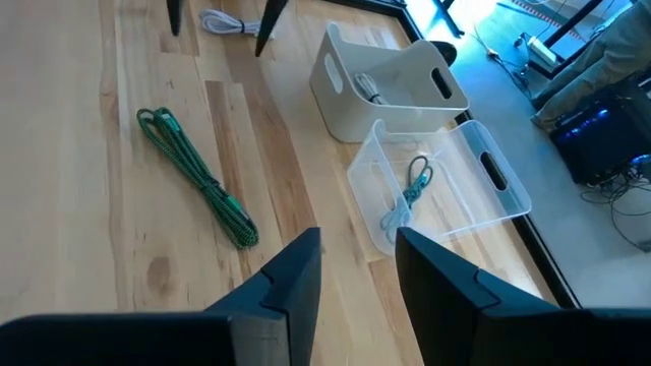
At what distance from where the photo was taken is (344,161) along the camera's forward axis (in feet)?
1.37

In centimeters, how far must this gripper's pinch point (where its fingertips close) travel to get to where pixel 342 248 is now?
25.0

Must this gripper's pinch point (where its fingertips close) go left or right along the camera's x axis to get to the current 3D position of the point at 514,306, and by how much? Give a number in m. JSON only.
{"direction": "right", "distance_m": 0.022}

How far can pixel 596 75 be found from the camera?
7.567 ft

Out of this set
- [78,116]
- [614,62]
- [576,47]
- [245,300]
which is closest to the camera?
[245,300]

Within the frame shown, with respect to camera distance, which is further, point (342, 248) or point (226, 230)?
point (342, 248)

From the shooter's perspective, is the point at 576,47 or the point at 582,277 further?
the point at 576,47

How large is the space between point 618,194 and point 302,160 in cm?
300.0

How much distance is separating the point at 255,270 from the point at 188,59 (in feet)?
0.88

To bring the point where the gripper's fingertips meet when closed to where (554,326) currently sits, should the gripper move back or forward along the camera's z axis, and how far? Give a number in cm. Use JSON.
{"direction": "back", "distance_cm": 6.8}

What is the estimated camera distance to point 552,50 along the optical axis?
3178 millimetres

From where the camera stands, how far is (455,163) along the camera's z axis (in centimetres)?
51.0

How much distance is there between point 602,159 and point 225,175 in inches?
111.80

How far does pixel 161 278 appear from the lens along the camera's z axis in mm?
269

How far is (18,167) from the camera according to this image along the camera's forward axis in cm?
26.5

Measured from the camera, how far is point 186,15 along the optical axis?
431 millimetres

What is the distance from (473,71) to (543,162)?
888 millimetres

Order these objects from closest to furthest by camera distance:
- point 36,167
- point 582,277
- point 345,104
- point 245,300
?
point 245,300
point 36,167
point 345,104
point 582,277

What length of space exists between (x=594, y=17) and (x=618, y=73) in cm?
128.4

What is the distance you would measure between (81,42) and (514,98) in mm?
3013

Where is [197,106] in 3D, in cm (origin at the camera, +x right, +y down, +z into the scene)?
(-14.9, -8.7, 36.7)

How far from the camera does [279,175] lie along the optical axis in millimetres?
367

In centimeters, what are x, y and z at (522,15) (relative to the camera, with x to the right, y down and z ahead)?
(217.0, -192.0, 372.4)

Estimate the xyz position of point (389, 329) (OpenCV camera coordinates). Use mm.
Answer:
(58, 146, 330)

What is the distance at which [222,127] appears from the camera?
1.206ft

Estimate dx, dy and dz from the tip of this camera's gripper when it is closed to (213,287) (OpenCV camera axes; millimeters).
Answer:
(-112, 69, 173)

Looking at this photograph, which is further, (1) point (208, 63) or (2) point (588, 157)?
(2) point (588, 157)
